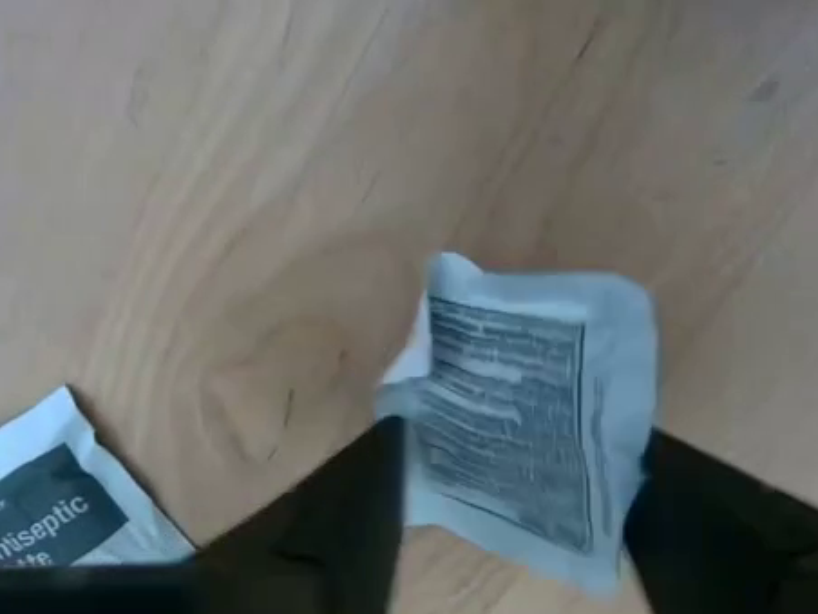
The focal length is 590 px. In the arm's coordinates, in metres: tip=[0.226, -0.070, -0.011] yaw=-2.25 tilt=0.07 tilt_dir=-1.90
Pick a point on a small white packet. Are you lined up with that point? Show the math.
Small white packet: at (520, 377)
Where the gripper would land: (500, 434)
Error right in the image ≈ 0.001 m
Error up in the image ≈ 0.018 m
Image right, in the arm's axes = (cos(yaw), sin(yaw)) = (cos(-2.25), sin(-2.25)) = (-0.628, -0.778)
Image up, in the arm's axes = (-sin(yaw), cos(yaw)) = (0.778, -0.628)
Move = error right · image right + error up · image up = 0.001 · (-0.628, -0.778) + 0.018 · (0.778, -0.628) = (0.013, -0.012) m
Target = tip + move = (0.226, -0.070) + (0.013, -0.012) = (0.239, -0.082) m
Distance to move = √(0.013² + (-0.012)²) = 0.018 m
Lined up (within 0.02 m)? 0.018 < 0.02, so yes
